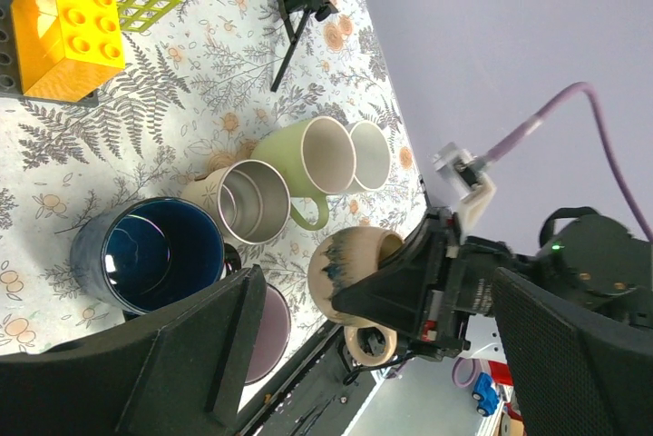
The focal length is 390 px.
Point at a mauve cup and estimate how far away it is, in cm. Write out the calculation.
Location: (273, 333)
Edges: (262, 378), (282, 295)
Size in pixels = sqrt((282 - 262)^2 + (378 - 295)^2) = 85 px
Actual size: about 7.5 cm
Distance from the camera = focal length * actual size / size in pixels = 390 * 7.5 / 85 = 34.4 cm
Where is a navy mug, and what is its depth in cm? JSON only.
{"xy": [148, 247], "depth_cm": 34.6}
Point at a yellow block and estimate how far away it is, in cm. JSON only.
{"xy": [67, 29], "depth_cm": 22.6}
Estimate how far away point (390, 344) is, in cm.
37.0
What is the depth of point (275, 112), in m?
0.478
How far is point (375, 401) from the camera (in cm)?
60.7
